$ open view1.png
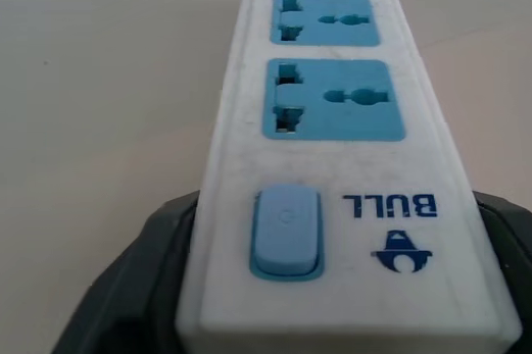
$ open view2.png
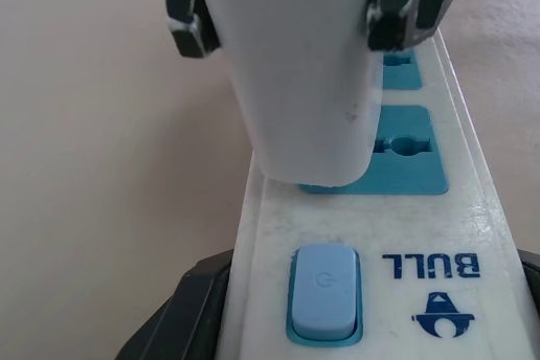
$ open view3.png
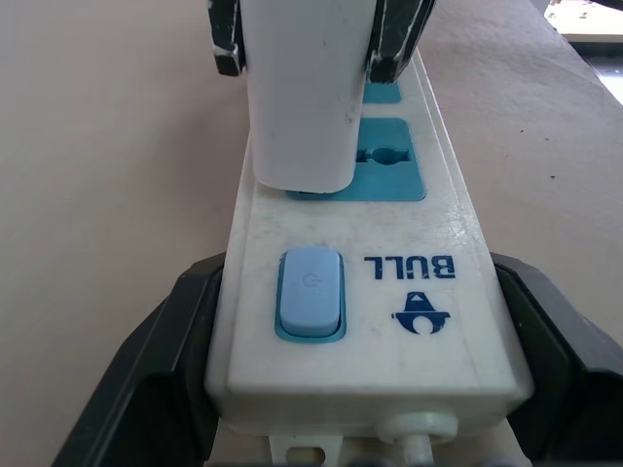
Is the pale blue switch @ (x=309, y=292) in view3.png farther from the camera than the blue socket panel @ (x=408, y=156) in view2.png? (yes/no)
no

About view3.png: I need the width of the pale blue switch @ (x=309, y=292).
1.1 centimetres

